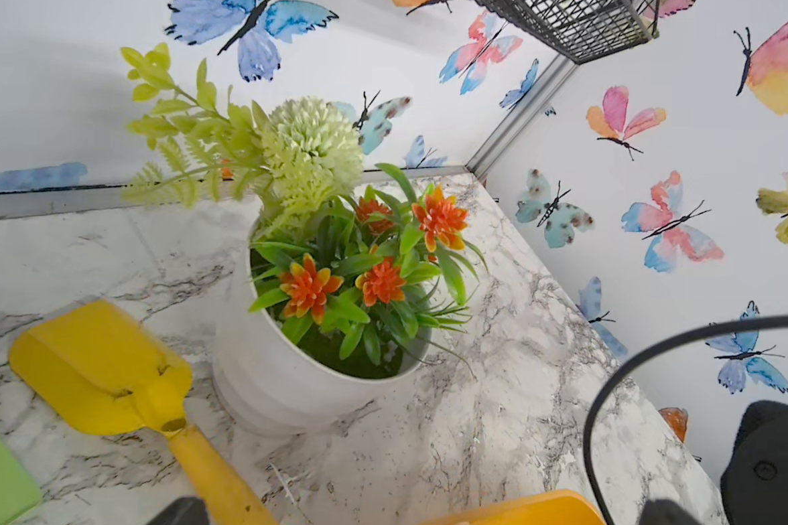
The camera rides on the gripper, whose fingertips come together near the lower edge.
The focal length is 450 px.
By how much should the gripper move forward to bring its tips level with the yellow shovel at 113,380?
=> 13.5 centimeters
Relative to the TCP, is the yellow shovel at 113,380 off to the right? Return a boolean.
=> false
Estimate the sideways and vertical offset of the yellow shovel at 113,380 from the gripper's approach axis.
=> 17.3 centimeters left and 8.2 centimeters down
